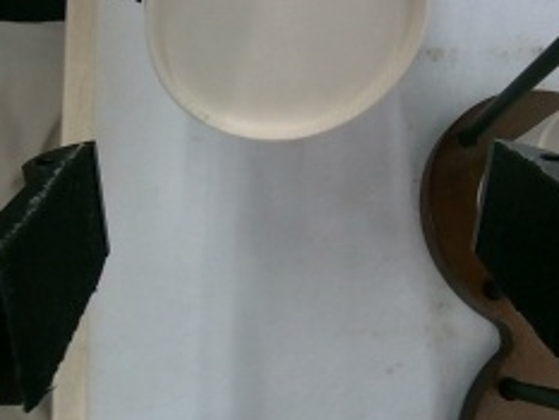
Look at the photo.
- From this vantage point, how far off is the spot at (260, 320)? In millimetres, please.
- Estimated at 214 mm.
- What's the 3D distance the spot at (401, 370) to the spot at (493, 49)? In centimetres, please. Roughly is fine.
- Best guess: 16 cm.
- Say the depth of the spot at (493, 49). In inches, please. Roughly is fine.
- Its depth is about 10 in.
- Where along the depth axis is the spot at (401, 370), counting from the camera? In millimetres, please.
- Close to 215 mm.
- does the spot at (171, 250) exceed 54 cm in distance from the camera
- No
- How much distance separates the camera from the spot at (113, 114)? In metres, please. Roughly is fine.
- Around 0.23 m.
